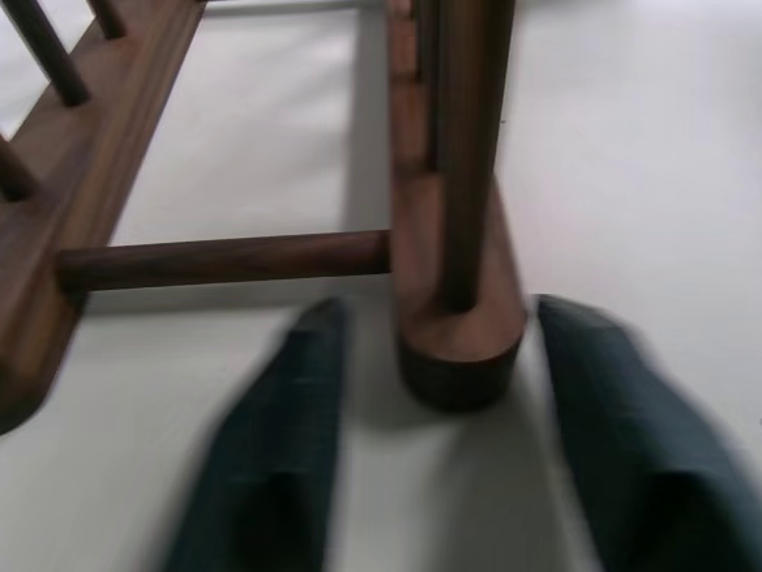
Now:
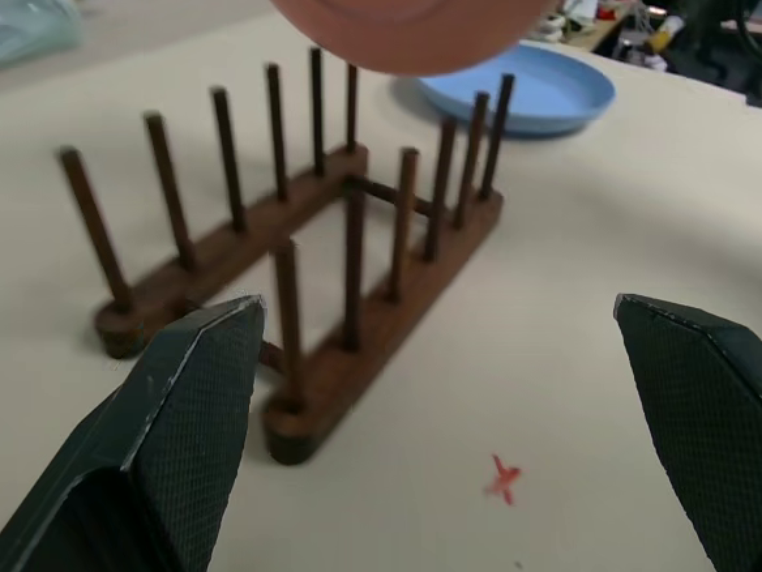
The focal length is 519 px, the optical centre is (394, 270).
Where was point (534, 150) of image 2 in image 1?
out of view
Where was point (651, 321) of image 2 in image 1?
on the gripper
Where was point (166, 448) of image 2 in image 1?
on the gripper
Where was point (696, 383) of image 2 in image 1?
on the gripper
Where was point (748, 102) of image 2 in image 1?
out of view
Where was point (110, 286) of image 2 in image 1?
out of view
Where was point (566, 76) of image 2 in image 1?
out of view
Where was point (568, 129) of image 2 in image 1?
out of view
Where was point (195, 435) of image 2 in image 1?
on the gripper
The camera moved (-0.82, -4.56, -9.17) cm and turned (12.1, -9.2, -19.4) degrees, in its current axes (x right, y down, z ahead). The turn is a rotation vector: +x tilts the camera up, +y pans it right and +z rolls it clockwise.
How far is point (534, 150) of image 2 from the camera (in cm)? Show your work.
Match in image 1: out of view, so can't triangulate
Depth ≈ 42.1 cm
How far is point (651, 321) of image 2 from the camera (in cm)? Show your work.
Match in image 1: it moves with the camera, so can't triangulate
Depth ≈ 9.0 cm
